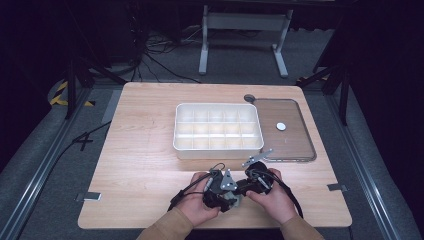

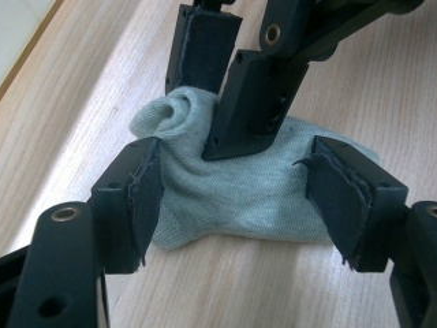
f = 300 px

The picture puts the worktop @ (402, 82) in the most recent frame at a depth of 0.140 meters.
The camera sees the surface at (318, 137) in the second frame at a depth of 0.099 meters.
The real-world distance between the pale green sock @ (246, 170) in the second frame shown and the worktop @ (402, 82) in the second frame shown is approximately 0.094 meters.
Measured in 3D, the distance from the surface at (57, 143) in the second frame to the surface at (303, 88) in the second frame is 0.118 meters.
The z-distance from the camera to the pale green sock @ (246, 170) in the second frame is 0.106 meters.
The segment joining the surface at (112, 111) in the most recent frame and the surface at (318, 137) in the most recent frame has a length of 0.095 meters.
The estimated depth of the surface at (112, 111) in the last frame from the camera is 0.141 meters.
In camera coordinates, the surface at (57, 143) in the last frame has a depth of 0.136 meters.
